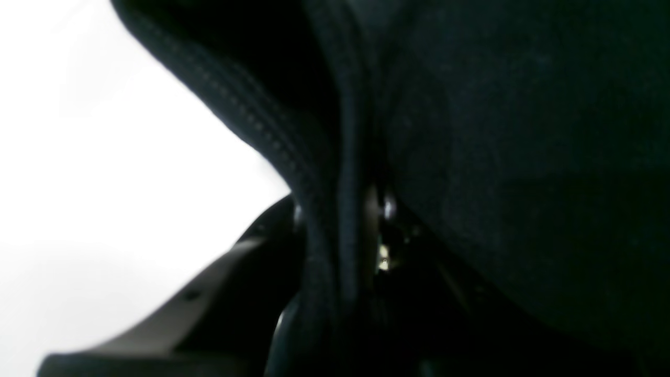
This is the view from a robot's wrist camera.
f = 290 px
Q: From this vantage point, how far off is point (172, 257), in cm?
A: It's about 13.7 centimetres away.
